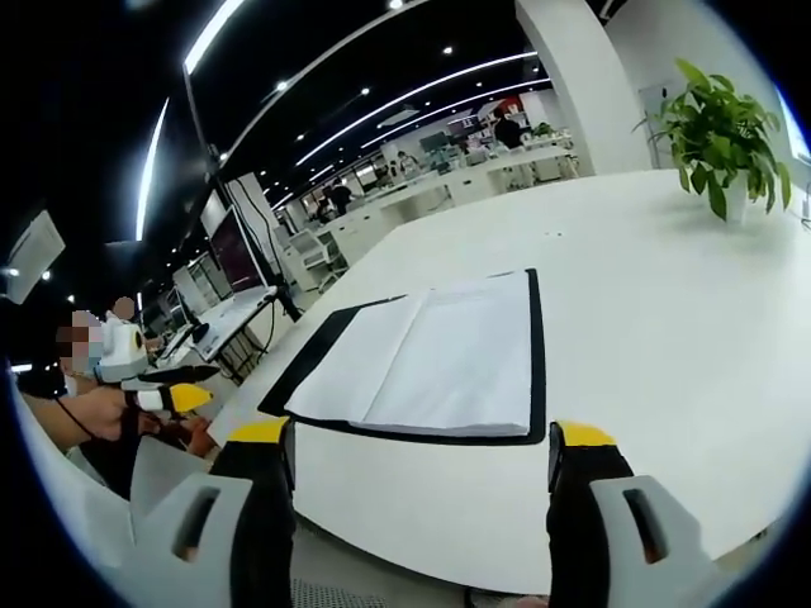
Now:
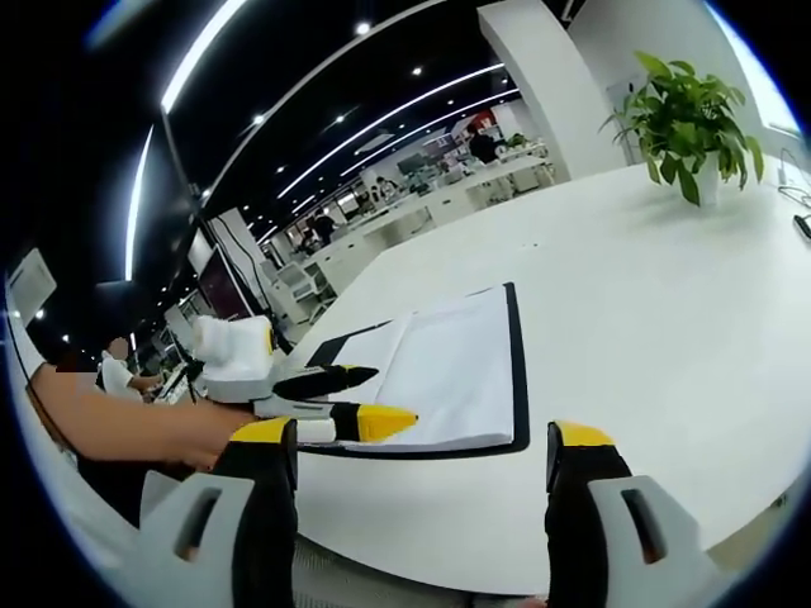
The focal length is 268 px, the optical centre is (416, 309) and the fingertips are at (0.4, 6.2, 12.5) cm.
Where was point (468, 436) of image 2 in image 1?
[481, 423]
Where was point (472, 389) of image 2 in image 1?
[488, 374]
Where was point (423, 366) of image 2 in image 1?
[438, 346]
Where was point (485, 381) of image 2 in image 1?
[503, 367]
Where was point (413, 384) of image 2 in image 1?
[427, 363]
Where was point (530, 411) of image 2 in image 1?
[547, 403]
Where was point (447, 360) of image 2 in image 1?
[464, 341]
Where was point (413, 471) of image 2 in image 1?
[422, 455]
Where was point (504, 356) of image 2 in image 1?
[524, 343]
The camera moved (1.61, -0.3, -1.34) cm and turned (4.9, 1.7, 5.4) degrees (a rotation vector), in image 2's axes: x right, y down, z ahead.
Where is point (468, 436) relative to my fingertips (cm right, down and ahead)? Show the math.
Match in image 1: (481, 423)
Lens distortion: too large to triangulate
Depth by eye ≈ 23.3 cm
Right of the camera ≈ 5.0 cm
Down from the camera ≈ 12.2 cm
From the fingertips = (right, down, depth) - fingertips = (5.0, 12.2, 23.3) - (0.4, 6.2, 12.5) = (4.6, 6.0, 10.8) cm
Between the fingers? no
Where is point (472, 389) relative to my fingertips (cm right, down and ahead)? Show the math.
Match in image 1: (488, 374)
Lens distortion: too large to triangulate
Depth by eye ≈ 28.9 cm
Right of the camera ≈ 6.3 cm
Down from the camera ≈ 9.1 cm
From the fingertips = (right, down, depth) - fingertips = (6.3, 9.1, 28.9) - (0.4, 6.2, 12.5) = (5.9, 2.9, 16.4) cm
Between the fingers? no
